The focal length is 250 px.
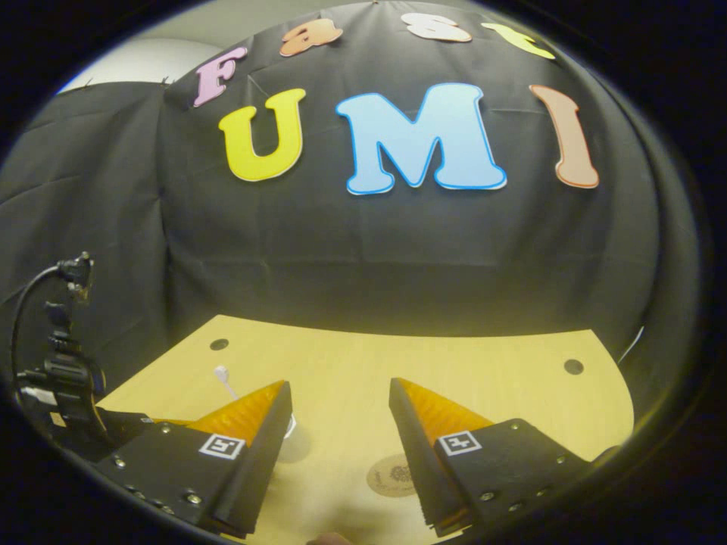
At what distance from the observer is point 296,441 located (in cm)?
28.0

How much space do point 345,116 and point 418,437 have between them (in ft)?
2.224

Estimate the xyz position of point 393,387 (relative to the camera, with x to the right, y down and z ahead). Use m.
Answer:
(0.021, 0.084, 0.142)

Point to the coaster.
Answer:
(391,477)

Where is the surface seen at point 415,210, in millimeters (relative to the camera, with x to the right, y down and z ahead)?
(117, -157, 521)

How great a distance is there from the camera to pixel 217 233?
2.301 ft

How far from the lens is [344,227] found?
599mm

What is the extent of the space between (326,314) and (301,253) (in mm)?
212

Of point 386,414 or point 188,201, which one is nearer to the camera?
point 386,414

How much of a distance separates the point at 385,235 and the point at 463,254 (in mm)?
186

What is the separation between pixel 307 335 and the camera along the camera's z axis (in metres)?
0.595

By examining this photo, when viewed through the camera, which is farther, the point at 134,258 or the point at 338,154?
the point at 134,258

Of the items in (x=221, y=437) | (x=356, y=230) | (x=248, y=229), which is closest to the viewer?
(x=221, y=437)

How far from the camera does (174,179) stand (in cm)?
65.7

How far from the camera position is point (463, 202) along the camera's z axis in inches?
18.50

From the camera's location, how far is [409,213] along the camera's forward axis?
0.529 m

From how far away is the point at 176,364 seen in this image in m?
0.436

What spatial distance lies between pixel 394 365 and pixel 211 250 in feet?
2.338
